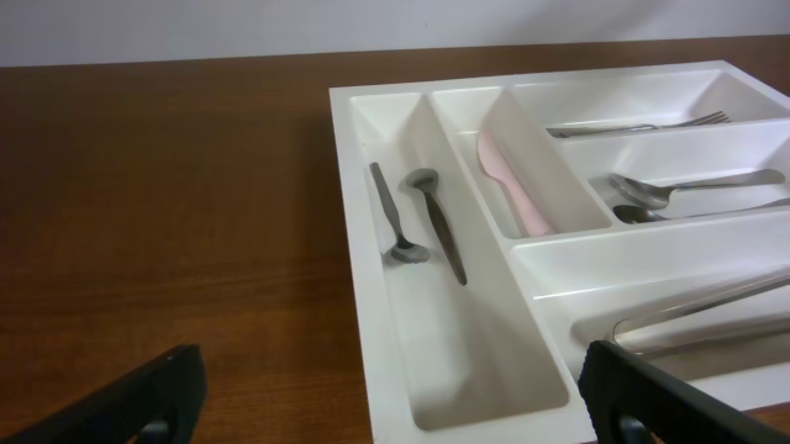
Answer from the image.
Question: How far is the pale pink plastic utensil at (491, 159) laterally from where the fingertips are?
Answer: Right 9.2 centimetres.

Question: Distance between end-effector fingertips and the tray at (473, 347)?
Answer: 16.8 centimetres.

Question: depth of the pale pink plastic utensil at (491, 159)
Answer: 38.7 centimetres.

